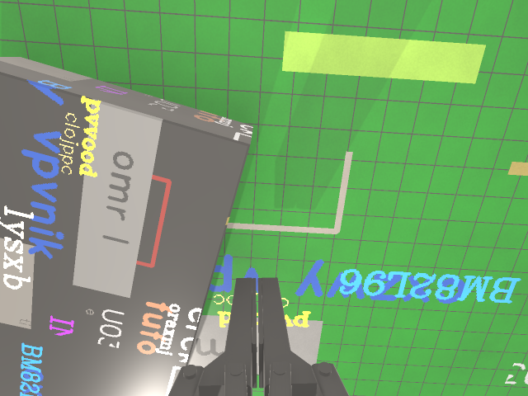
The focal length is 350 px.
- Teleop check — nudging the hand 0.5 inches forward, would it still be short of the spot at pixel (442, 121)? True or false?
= true
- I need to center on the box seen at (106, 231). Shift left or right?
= left
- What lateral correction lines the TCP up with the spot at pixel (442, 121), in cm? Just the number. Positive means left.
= -9
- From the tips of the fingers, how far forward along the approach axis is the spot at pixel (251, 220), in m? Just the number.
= 0.03
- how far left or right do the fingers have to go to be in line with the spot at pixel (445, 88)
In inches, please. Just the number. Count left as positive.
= -3
